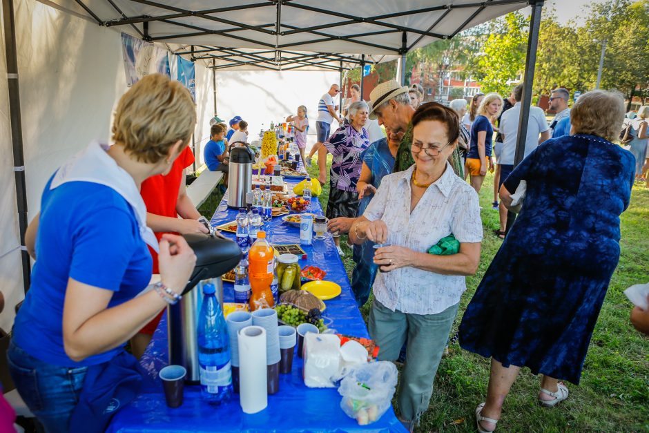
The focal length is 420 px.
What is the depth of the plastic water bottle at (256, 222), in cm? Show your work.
Edges: (252, 206), (253, 241)
True size ≈ 23.3 cm
Apparent size = √((253 - 252)² + (241 - 206)²) = 35 px
Distance from the camera = focal length × true size / apparent size = 420 × 23.3 / 35 = 279.6 cm
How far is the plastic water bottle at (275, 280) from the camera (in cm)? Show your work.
Edges: (275, 256), (274, 304)
True size ≈ 21.5 cm
Apparent size = √((275 - 274)² + (304 - 256)²) = 48 px
Distance from the camera = focal length × true size / apparent size = 420 × 21.5 / 48 = 188.1 cm
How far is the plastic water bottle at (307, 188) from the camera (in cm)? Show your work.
Edges: (306, 178), (308, 202)
True size ≈ 21.8 cm
Apparent size = √((308 - 306)² + (202 - 178)²) = 24 px
Distance from the camera = focal length × true size / apparent size = 420 × 21.8 / 24 = 381.5 cm
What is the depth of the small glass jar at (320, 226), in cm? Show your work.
Edges: (320, 216), (320, 239)
True size ≈ 16.1 cm
Apparent size = 239 - 216 = 23 px
Distance from the camera = focal length × true size / apparent size = 420 × 16.1 / 23 = 294.0 cm
